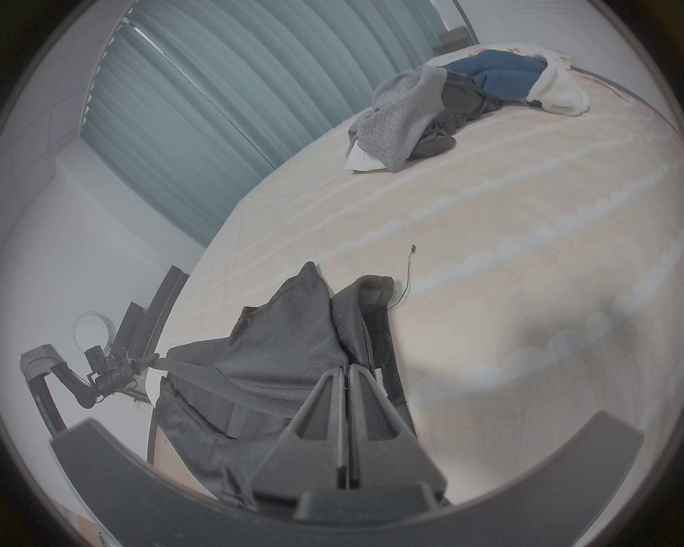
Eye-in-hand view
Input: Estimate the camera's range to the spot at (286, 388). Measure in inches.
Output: 5.3
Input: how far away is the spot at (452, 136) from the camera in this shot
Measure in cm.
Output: 20.7
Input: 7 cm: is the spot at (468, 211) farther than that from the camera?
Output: Yes.
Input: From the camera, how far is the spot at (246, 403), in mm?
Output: 149
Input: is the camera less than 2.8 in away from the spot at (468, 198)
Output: No.
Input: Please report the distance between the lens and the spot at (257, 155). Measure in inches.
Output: 53.7
